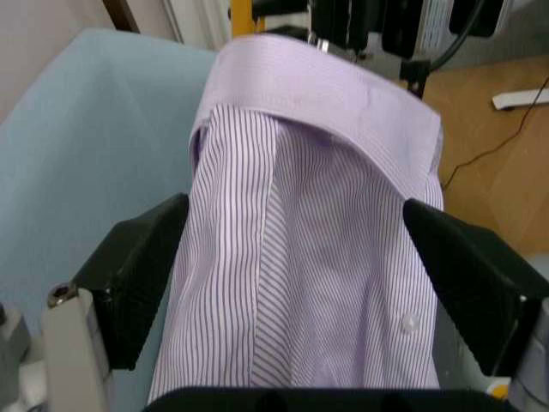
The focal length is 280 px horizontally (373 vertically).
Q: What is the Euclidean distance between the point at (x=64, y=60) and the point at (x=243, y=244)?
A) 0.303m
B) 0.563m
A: B) 0.563m
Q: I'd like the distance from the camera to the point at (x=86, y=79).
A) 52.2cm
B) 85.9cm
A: A) 52.2cm
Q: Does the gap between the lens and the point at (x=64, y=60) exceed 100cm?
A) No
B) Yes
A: A) No
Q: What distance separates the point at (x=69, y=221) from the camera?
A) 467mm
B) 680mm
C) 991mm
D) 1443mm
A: A) 467mm
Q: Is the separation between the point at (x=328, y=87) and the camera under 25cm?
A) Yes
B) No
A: A) Yes
